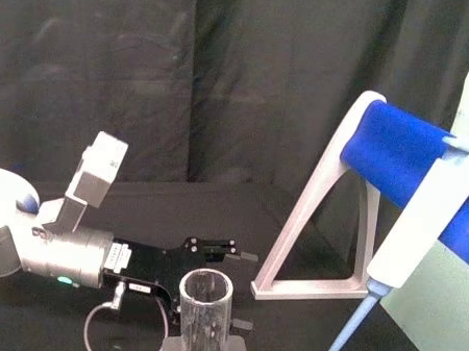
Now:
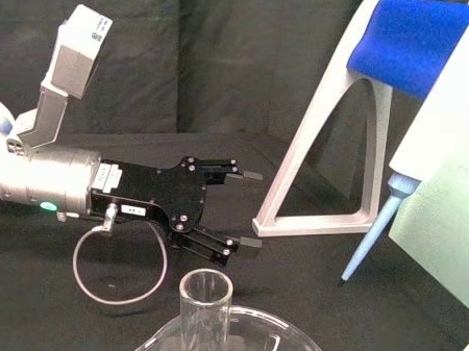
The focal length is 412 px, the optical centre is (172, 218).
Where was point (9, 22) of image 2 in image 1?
[36, 81]
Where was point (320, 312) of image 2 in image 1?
out of view
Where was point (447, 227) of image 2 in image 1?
[444, 284]
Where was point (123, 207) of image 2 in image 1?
[131, 285]
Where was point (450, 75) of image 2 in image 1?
[419, 203]
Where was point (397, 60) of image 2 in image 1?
[382, 165]
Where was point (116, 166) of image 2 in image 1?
[126, 245]
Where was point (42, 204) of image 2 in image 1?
[59, 278]
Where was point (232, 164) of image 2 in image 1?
[231, 244]
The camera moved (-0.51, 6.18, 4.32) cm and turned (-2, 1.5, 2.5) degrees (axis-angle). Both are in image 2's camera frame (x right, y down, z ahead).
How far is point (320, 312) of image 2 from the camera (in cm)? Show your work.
Same point in image 1: out of view, so can't triangulate
Estimated depth ≈ 41.0 cm
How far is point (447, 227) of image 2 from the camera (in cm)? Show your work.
Same point in image 1: (444, 284)
Lens distortion: small
With the camera's turn undone = (444, 284) rotated by (2, -1.5, -2.5) degrees = (430, 257)
Parallax in y = 257 - 227 = 30 px
Pixels from centre = 257 - 218 = 39 px
Depth = (focal length × move down - pixels from centre × move ahead) / parallax = (412 × 6.18 - 39 × 4.32) / 30 = (2546.16 - 168.48) / 30 = 2377.68 / 30 = 79.3 cm
